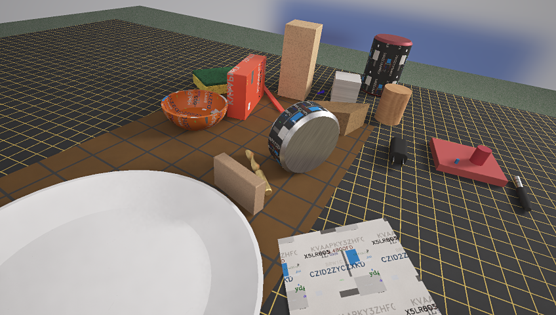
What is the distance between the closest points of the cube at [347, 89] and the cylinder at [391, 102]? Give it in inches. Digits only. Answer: 1.6
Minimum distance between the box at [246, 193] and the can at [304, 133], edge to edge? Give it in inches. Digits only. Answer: 1.7
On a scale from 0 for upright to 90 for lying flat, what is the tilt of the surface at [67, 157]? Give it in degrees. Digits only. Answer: 90
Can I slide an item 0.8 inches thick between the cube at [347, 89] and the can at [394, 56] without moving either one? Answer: yes
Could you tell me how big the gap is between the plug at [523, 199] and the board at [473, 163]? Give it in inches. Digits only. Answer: 0.5
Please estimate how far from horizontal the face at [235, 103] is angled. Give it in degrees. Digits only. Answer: 90
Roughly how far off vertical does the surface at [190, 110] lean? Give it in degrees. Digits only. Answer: 88
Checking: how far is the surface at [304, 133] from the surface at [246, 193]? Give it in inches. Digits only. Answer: 3.6
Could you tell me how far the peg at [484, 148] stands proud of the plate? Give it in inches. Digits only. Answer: 0.9
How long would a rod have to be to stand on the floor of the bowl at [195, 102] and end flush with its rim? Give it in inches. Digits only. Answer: 0.9
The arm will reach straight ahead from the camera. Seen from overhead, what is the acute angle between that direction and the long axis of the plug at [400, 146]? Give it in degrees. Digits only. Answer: 17
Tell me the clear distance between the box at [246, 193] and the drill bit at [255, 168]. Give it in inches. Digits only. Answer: 0.5
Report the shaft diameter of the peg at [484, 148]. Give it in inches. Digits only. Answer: 0.7
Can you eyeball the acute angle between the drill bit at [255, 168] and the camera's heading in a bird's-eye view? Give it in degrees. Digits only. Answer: 25
